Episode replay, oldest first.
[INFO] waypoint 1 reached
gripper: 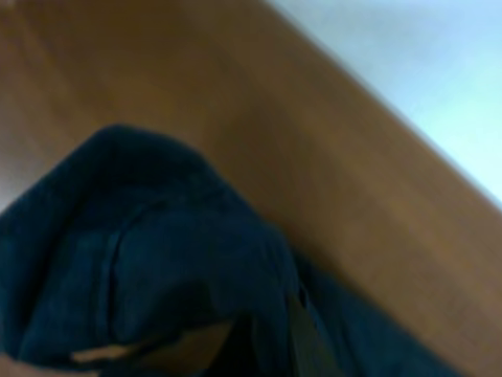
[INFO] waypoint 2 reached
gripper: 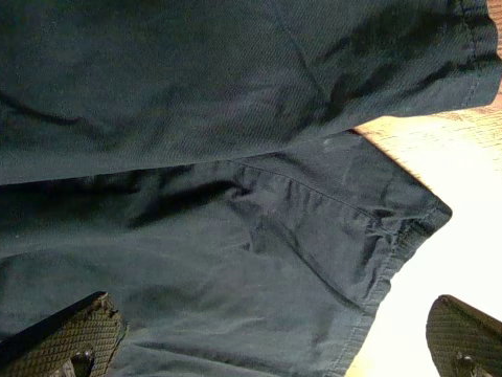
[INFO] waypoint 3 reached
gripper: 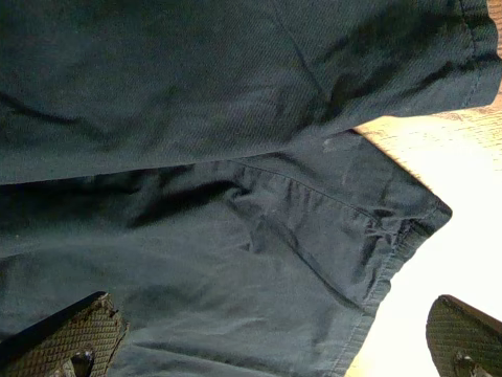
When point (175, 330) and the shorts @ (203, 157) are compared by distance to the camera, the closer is the shorts @ (203, 157).
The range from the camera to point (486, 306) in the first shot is 44.1 cm.
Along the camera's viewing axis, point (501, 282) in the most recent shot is 23.4 cm out.
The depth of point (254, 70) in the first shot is 63.0 cm.
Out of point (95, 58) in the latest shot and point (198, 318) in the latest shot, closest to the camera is point (95, 58) in the latest shot.
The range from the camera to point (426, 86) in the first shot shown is 49.5 cm.
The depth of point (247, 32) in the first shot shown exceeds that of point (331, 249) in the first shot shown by 19.0 cm.
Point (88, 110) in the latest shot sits 14.7 cm from the camera.
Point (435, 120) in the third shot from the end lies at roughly 51.6 cm from the camera.
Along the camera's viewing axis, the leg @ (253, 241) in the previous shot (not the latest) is 21.4 cm out.
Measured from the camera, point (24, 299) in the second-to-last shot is 22.7 cm away.
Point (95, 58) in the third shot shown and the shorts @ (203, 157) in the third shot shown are 5.9 cm apart.
